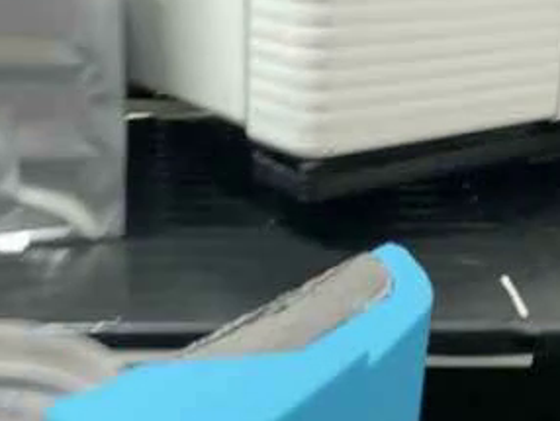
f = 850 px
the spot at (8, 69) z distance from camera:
309 mm
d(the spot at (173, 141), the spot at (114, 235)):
127 mm
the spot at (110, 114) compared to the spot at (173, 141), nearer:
the spot at (110, 114)
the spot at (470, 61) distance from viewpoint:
323 mm
